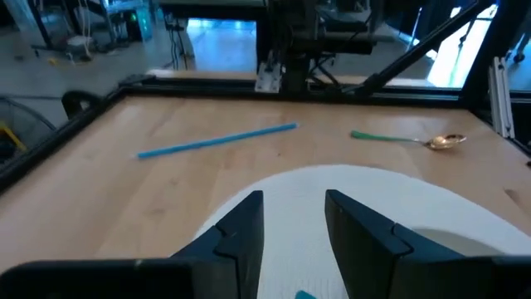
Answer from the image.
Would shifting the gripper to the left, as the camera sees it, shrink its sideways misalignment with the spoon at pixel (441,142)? No
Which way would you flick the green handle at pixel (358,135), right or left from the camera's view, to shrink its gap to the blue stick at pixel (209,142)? Left
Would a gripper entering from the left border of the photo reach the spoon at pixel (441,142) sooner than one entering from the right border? No
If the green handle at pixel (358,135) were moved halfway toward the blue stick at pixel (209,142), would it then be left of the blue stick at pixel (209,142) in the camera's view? No
